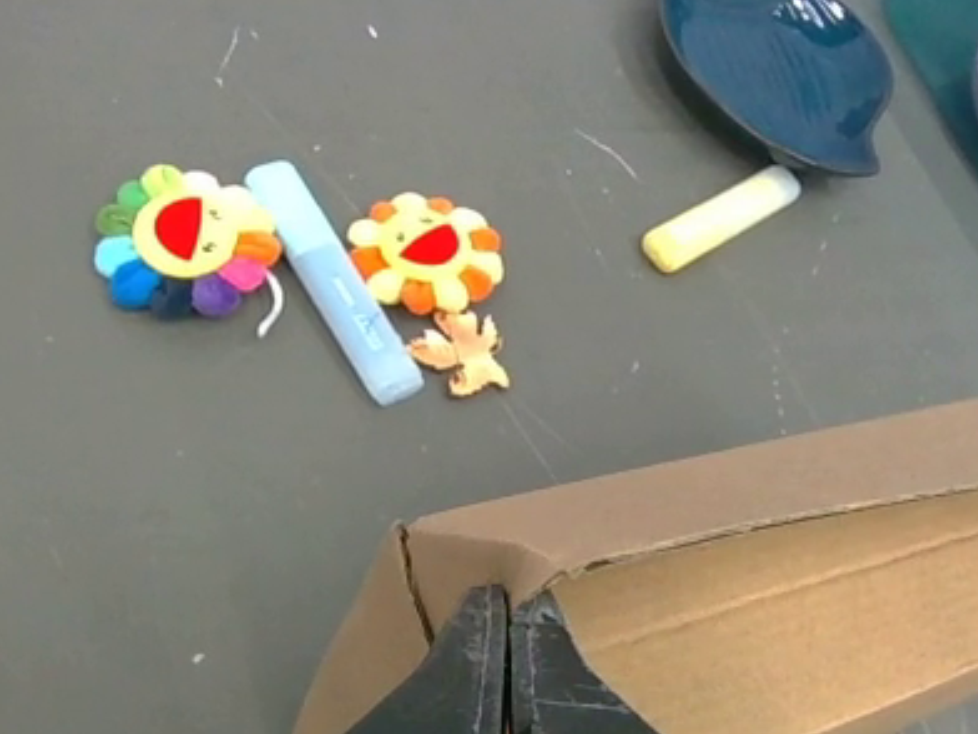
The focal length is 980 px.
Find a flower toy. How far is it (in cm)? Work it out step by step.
Location: (188, 245)
Edge pixels: (97, 228), (273, 262)
Span in pixels = sqrt((273 - 97)^2 + (262 - 228)^2) = 179 px
Actual span ≈ 7.0 cm
Distance = focal length * actual span / span in pixels = 980 * 7.0 / 179 = 38.3 cm
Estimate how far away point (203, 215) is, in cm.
38.8
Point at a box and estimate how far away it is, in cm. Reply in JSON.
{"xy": [787, 597], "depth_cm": 20.6}
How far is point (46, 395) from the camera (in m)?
0.356
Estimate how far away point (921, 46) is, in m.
0.648
